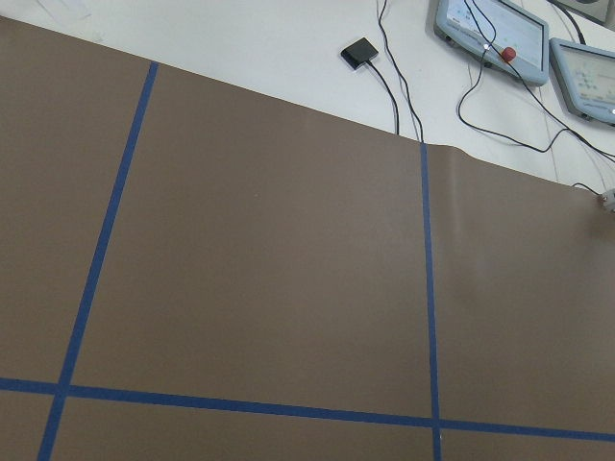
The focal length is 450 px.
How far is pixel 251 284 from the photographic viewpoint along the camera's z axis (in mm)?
509

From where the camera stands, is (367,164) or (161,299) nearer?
(161,299)

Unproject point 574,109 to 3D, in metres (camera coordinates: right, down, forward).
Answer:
(0.609, -0.282, 1.016)

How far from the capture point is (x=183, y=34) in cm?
73.4

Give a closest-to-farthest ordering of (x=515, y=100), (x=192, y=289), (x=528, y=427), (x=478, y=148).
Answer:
(x=192, y=289) → (x=528, y=427) → (x=478, y=148) → (x=515, y=100)

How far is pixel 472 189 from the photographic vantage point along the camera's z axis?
2.235 ft

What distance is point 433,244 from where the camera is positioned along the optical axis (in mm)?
620

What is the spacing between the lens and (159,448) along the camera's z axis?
42.2 cm

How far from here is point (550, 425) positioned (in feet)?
1.909

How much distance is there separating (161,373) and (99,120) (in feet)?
0.966

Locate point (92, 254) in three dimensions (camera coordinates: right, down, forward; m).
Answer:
(-0.222, 0.022, 0.462)

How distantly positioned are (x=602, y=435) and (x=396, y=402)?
1.050ft

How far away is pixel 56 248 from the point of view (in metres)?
0.452

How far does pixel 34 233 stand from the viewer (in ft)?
1.474

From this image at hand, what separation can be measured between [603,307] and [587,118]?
1.810 feet

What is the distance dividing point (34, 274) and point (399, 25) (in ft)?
2.703

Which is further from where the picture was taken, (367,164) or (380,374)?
(367,164)

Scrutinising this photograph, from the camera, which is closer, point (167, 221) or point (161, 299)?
point (161, 299)

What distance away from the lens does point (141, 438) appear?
1.379ft

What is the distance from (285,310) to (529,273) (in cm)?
38.7

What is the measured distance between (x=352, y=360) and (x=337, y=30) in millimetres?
640

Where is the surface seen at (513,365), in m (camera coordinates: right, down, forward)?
(0.275, 0.178, 0.595)

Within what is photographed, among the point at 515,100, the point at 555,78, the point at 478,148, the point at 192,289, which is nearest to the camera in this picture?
the point at 192,289
